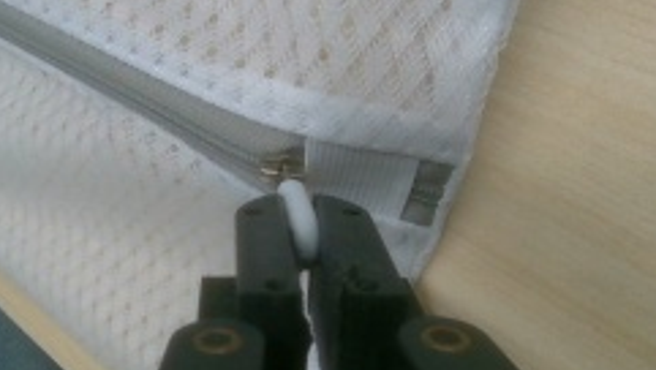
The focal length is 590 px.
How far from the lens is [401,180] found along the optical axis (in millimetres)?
139

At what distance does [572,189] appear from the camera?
136 millimetres

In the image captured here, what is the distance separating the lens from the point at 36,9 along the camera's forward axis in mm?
185

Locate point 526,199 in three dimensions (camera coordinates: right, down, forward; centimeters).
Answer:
(4.4, 0.3, 13.9)

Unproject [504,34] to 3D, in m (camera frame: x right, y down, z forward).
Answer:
(0.038, -0.033, 0.139)

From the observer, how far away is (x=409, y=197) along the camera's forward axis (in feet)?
0.46

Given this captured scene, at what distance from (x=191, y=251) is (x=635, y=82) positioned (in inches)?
4.45

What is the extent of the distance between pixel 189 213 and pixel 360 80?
0.06 m

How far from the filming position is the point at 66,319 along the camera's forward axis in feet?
0.59

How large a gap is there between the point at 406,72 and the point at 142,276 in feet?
0.30

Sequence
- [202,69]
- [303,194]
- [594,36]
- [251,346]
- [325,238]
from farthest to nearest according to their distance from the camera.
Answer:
[202,69] > [594,36] > [303,194] > [325,238] > [251,346]

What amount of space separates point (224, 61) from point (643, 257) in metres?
0.11

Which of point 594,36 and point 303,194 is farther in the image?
point 594,36

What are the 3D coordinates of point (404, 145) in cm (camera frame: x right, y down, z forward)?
(1.7, -0.9, 14.4)

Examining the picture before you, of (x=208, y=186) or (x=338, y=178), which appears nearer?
(x=338, y=178)

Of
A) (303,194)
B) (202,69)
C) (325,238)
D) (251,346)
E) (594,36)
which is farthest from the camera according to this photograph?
(202,69)

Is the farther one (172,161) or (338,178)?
(172,161)

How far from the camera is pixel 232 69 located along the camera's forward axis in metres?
0.16

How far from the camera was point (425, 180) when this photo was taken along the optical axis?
144 mm

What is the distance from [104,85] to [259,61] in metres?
0.05

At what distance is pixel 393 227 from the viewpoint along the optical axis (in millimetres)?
137

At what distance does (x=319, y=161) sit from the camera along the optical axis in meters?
0.14

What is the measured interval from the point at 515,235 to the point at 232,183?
0.233 ft
